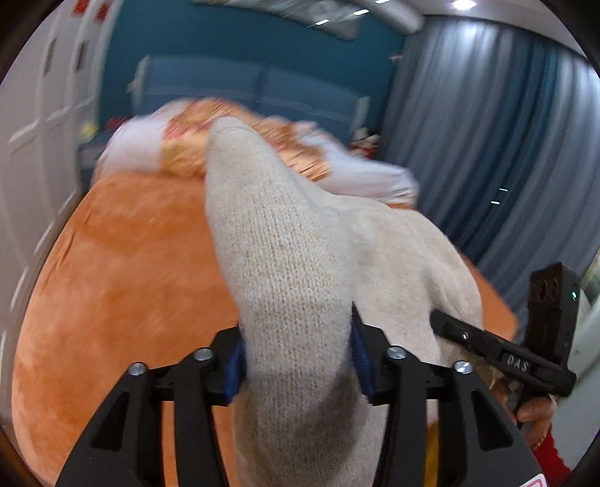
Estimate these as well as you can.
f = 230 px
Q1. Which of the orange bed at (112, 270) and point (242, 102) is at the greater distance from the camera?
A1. Point (242, 102).

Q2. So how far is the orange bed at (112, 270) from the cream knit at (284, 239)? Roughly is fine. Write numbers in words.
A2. Five hundred twenty-three millimetres.

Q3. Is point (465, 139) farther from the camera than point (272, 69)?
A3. Nope.

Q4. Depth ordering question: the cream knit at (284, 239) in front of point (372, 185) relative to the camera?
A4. Yep.

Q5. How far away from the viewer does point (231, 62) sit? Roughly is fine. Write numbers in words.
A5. One thousand two hundred twenty-six millimetres.

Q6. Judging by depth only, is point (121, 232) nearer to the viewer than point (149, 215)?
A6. Yep.

